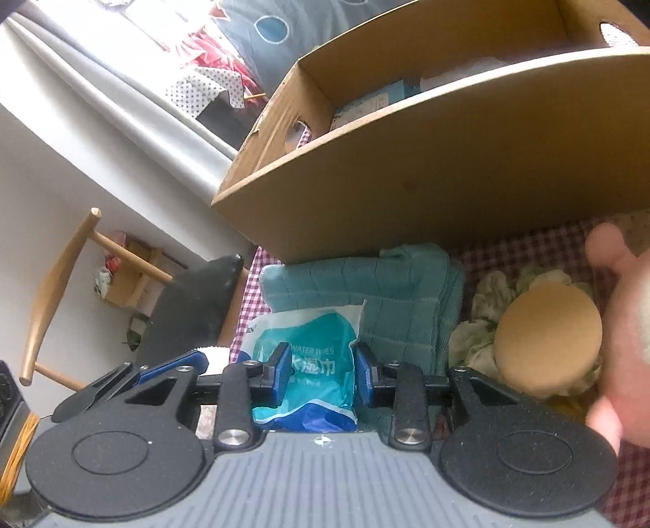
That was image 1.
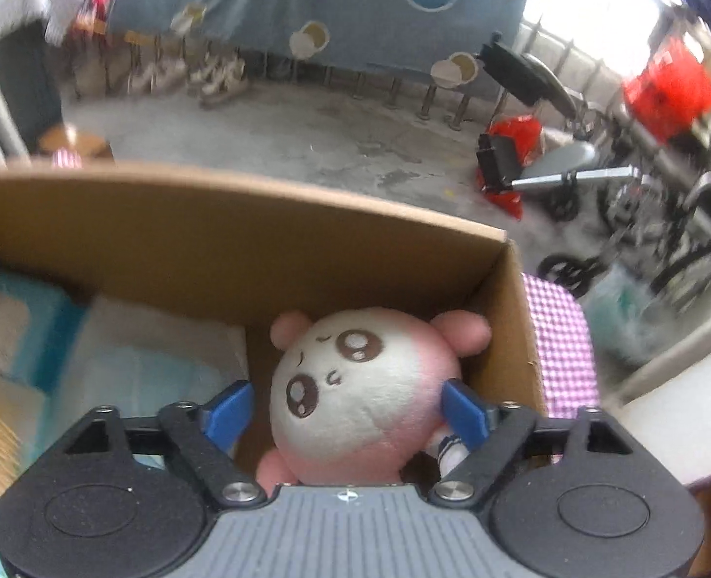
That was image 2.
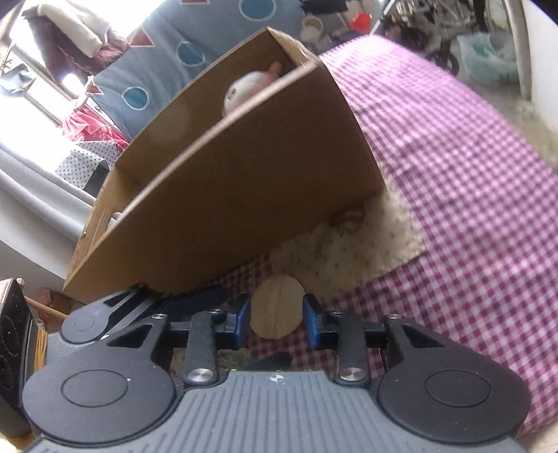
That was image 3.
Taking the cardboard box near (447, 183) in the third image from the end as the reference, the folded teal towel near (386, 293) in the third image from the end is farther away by 5 cm.
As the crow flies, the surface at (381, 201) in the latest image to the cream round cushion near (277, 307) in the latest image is 12 cm.
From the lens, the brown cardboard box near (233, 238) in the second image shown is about 16 cm away.
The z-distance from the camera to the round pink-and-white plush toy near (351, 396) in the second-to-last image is 13 cm.
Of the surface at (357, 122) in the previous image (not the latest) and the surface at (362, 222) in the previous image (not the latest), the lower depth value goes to the surface at (362, 222) in the previous image (not the latest).
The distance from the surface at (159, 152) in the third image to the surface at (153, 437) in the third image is 48 cm.
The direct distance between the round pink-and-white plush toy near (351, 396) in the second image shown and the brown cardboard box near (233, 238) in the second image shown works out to 9 cm.
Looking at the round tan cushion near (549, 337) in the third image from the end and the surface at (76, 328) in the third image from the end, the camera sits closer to the round tan cushion near (549, 337) in the third image from the end.
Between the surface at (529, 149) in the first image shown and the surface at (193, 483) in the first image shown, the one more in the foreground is the surface at (193, 483) in the first image shown.
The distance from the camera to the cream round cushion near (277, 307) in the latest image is 20 cm.
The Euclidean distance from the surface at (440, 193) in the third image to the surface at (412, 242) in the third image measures 5 cm.
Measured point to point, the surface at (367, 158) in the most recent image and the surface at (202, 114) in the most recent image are 32 cm apart.
